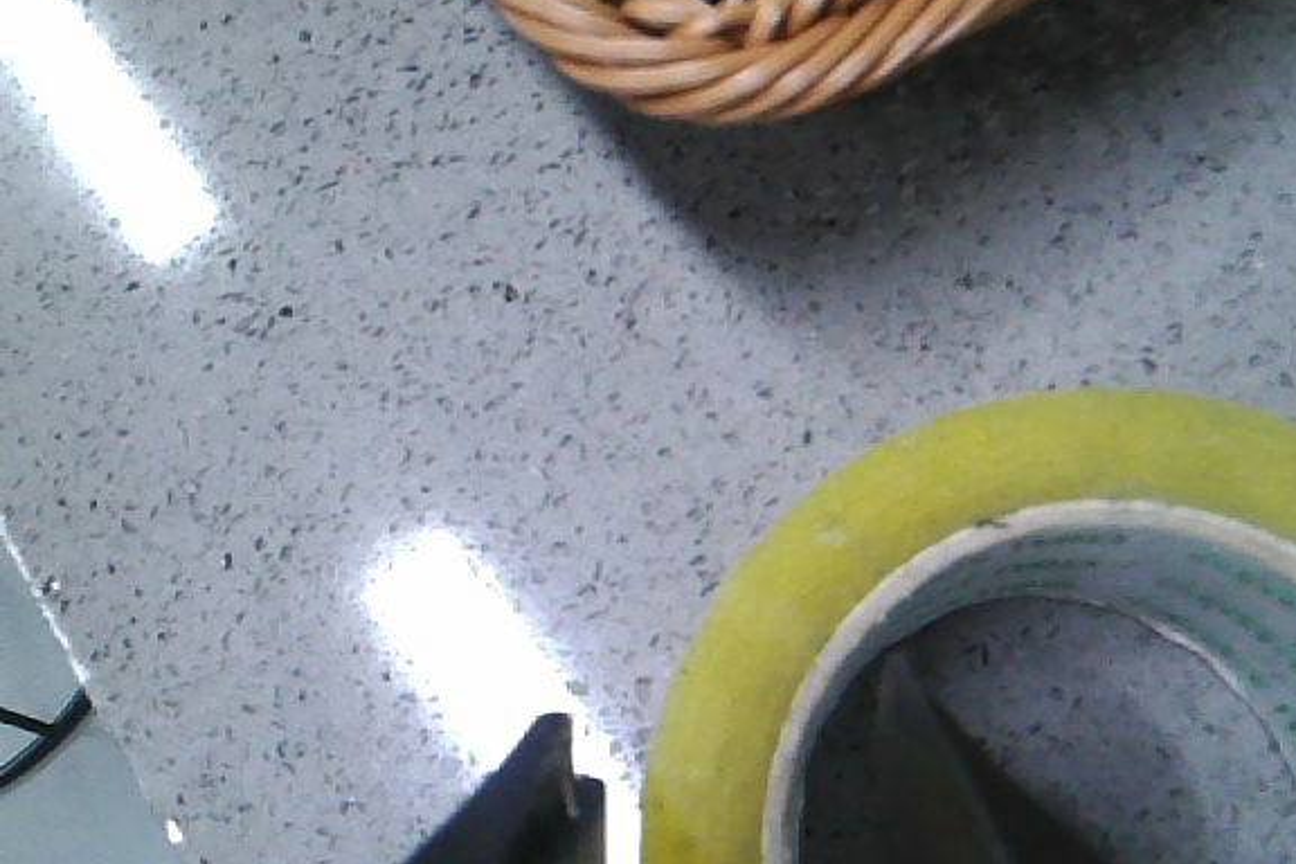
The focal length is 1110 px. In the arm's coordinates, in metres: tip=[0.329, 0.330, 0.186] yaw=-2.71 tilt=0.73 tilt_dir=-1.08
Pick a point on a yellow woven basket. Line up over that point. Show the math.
Yellow woven basket: pixel (752, 46)
Spot straight below the gripper: (745, 796)
Gap right in the picture ≈ 0.004 m
Gap up in the picture ≈ 0.092 m
Picture right, in the arm's axes = (cos(yaw), sin(yaw)) = (cos(-2.71), sin(-2.71)) = (-0.908, -0.418)
Picture up, in the arm's axes = (-sin(yaw), cos(yaw)) = (0.418, -0.908)
Move = gap right * picture right + gap up * picture up = 0.004 * (-0.908, -0.418) + 0.092 * (0.418, -0.908) = (0.035, -0.085) m
New position = tip + move = (0.329, 0.330) + (0.035, -0.085) = (0.364, 0.245) m
Distance to move = sqrt(0.035^2 + (-0.085)^2) = 0.092 m
Lined up already (within 0.02 m)? 0.092 >= 0.02, so no
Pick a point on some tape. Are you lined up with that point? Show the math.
Tape: pixel (1252, 536)
Spot straight below the gripper: (745, 796)
Gap right in the picture ≈ 0.061 m
Gap up in the picture ≈ 0.029 m
Picture right, in the arm's axes = (cos(yaw), sin(yaw)) = (cos(-2.71), sin(-2.71)) = (-0.908, -0.418)
Picture up, in the arm's axes = (-sin(yaw), cos(yaw)) = (0.418, -0.908)
Move = gap right * picture right + gap up * picture up = 0.061 * (-0.908, -0.418) + 0.029 * (0.418, -0.908) = (-0.043, -0.052) m
New position = tip + move = (0.329, 0.330) + (-0.043, -0.052) = (0.286, 0.278) m
Distance to move = sqrt((-0.043)^2 + (-0.052)^2) = 0.067 m
Lined up (within 0.02 m)? 0.067 >= 0.02, so no
